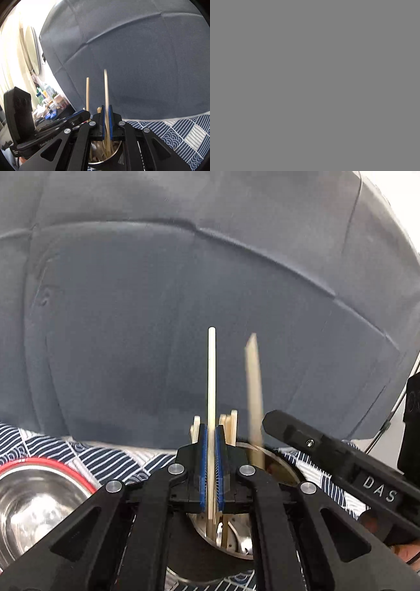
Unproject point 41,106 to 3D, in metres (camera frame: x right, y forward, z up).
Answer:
(-0.556, 0.542, -0.168)

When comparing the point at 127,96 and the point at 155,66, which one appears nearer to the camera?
the point at 155,66

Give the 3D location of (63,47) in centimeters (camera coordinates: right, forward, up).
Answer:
(-16.7, 26.7, 16.0)

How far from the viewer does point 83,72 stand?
0.282 metres

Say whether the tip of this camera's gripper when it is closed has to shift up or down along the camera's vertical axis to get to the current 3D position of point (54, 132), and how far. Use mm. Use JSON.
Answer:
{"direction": "down", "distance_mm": 21}

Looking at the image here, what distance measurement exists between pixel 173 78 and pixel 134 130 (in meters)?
0.164

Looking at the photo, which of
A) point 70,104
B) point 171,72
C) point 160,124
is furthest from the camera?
point 70,104

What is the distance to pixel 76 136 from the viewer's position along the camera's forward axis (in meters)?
0.064

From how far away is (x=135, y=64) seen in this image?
17.8 centimetres

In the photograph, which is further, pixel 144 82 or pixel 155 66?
pixel 144 82

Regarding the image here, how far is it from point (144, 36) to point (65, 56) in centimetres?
28.8

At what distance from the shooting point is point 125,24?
0.133 metres

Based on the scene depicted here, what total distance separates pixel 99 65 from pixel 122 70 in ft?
0.232

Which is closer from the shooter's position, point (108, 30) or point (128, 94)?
point (108, 30)

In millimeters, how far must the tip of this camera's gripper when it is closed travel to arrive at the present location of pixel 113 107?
189

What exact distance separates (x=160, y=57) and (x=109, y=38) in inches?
4.93

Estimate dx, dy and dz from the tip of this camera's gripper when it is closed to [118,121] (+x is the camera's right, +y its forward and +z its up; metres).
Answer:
(0.014, -0.045, -0.002)

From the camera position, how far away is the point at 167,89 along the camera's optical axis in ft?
0.534

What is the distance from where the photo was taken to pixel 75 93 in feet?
1.314

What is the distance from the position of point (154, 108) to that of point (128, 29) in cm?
23.2

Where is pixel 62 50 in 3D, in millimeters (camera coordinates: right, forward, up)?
(-171, 275, 151)

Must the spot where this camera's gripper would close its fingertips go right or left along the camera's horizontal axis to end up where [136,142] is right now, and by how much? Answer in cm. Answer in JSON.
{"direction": "right", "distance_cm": 2.5}

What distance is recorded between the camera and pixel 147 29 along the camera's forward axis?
0.118 metres

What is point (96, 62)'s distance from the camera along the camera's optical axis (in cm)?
23.0

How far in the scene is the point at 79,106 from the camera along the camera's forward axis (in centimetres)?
47.0

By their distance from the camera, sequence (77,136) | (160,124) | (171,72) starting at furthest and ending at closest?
(160,124) → (171,72) → (77,136)

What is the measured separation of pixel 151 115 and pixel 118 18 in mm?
307
